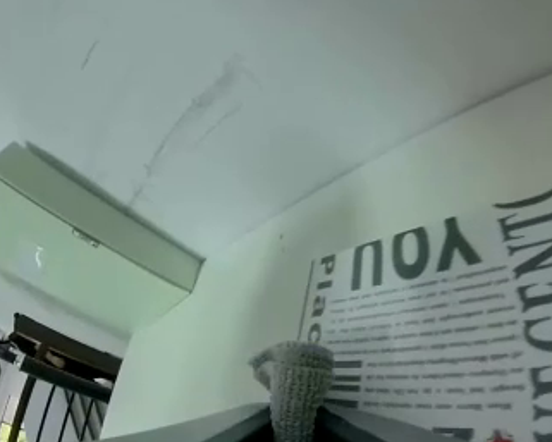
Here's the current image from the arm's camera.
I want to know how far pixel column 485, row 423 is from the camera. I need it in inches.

about 1.9 inches

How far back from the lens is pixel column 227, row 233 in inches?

about 13.9 inches

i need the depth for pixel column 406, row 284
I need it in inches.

about 4.0 inches

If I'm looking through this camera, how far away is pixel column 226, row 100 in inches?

about 9.1 inches

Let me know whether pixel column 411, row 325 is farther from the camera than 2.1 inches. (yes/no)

yes

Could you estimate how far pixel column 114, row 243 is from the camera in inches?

about 12.6 inches

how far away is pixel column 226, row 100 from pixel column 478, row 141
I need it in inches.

about 8.1 inches

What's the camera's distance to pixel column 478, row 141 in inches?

about 6.3 inches

